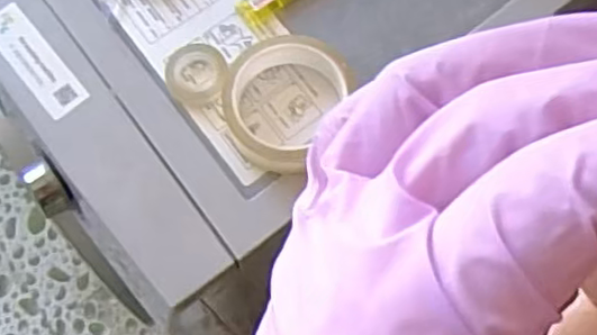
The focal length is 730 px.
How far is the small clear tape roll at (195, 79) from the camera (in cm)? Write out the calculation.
Opposite edges: (195, 42), (195, 108)
Real size ≈ 4.9 cm
Size in the image = 108 − 42 = 66 px
Distance from the camera = focal length × real size ÷ size in the image = 730 × 4.9 ÷ 66 = 54.2 cm
